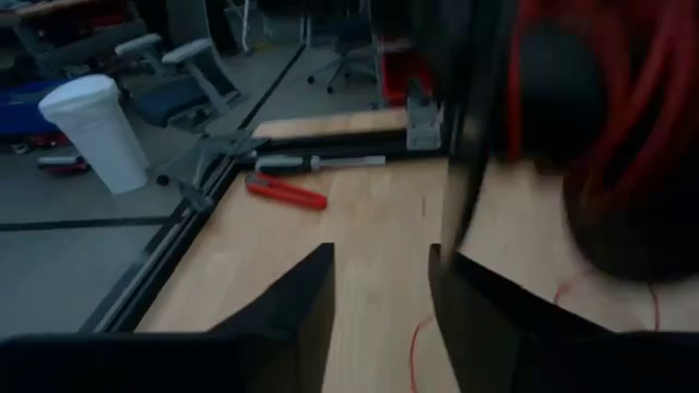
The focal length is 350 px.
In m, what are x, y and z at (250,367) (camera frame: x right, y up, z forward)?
(-0.011, -0.018, 0.038)

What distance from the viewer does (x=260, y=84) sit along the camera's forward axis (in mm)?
3445

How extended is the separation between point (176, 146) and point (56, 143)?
1.162 meters

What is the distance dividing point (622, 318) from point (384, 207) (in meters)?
0.262

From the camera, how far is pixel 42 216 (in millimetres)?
2151

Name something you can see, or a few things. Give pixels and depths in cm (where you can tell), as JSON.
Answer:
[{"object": "black frame rail", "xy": [193, 226], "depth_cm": 47.3}, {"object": "spool", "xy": [612, 131]}]

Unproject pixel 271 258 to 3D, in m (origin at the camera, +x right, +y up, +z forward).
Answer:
(-0.095, -0.069, 0.419)

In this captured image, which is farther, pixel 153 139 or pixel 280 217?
pixel 153 139

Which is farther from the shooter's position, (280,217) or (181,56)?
(181,56)

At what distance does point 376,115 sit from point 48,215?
2428 millimetres

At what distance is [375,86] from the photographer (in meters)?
2.920

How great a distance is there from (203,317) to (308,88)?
118.53 inches

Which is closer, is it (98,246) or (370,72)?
(98,246)

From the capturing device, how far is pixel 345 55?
322.3cm

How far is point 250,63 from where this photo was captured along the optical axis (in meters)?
4.116

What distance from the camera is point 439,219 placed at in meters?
0.423

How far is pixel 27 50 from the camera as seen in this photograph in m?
2.632

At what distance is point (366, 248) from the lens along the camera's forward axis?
40.6 cm
